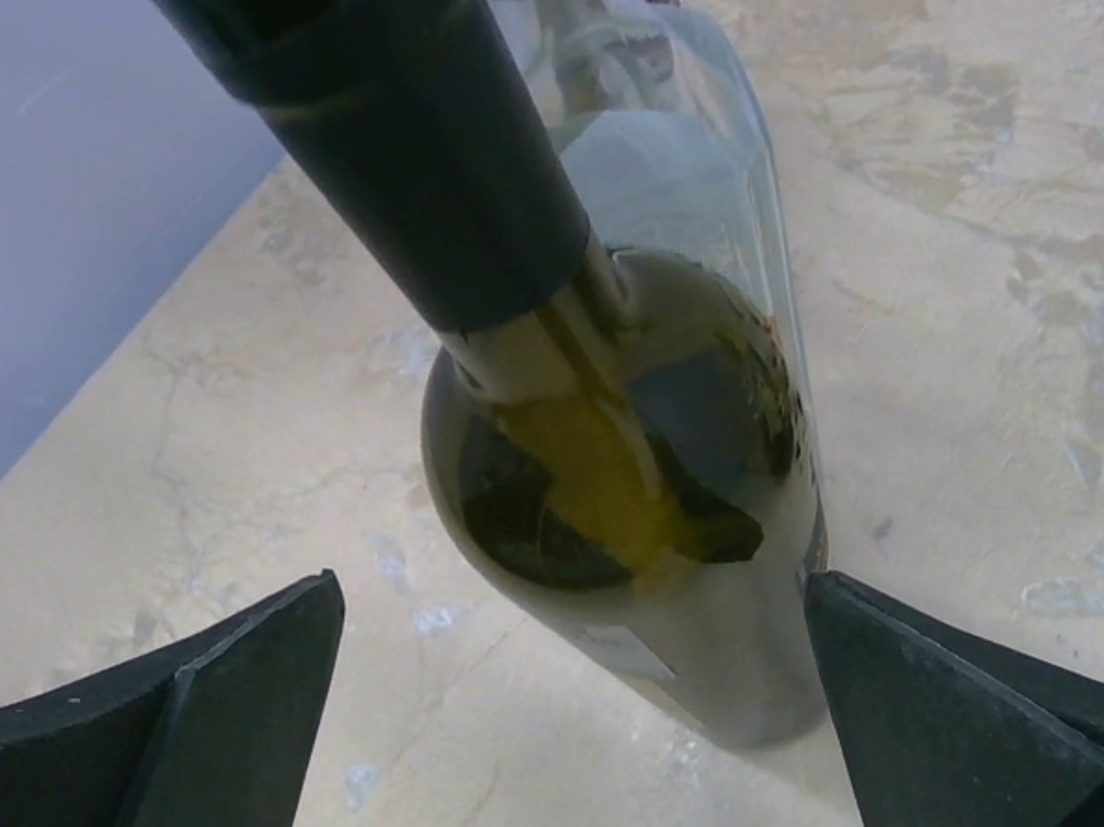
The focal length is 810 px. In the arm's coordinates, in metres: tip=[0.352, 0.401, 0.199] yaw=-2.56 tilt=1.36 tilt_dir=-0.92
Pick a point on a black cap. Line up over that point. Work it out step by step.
Black cap: pixel (332, 21)
Where the gripper would land: (573, 589)
Offset right in the image: about 0.013 m, after correcting for the viewing angle (in raw pixels, the point is left of the landing spot)
Offset up in the image: about 0.013 m
Image right, in the arm's axes = (cos(yaw), sin(yaw)) = (cos(-2.56), sin(-2.56)) = (-0.836, -0.549)
Image up, in the arm's axes = (-sin(yaw), cos(yaw)) = (0.549, -0.836)
Move = offset right * image right + offset up * image up = 0.013 * (-0.836, -0.549) + 0.013 * (0.549, -0.836) = (-0.004, -0.018) m
New position = tip + move = (0.352, 0.401) + (-0.004, -0.018) = (0.348, 0.383) m
Distance to move = sqrt((-0.004)^2 + (-0.018)^2) = 0.018 m
Lined up before the move (within 0.02 m)? 0.018 < 0.02, so yes
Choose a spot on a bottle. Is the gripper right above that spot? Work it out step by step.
Bottle: pixel (619, 459)
Where the gripper would land: (573, 589)
Offset right in the image: about 0.015 m
Offset up in the image: about 0.013 m
Image right, in the arm's axes = (cos(yaw), sin(yaw)) = (cos(-2.56), sin(-2.56)) = (-0.836, -0.549)
Image up, in the arm's axes = (-sin(yaw), cos(yaw)) = (0.549, -0.836)
Move = offset right * image right + offset up * image up = 0.015 * (-0.836, -0.549) + 0.013 * (0.549, -0.836) = (-0.005, -0.019) m
New position = tip + move = (0.352, 0.401) + (-0.005, -0.019) = (0.347, 0.382) m
Distance to move = sqrt((-0.005)^2 + (-0.019)^2) = 0.01965 m
Lined up (within 0.02 m)? 0.01965 < 0.02, so yes
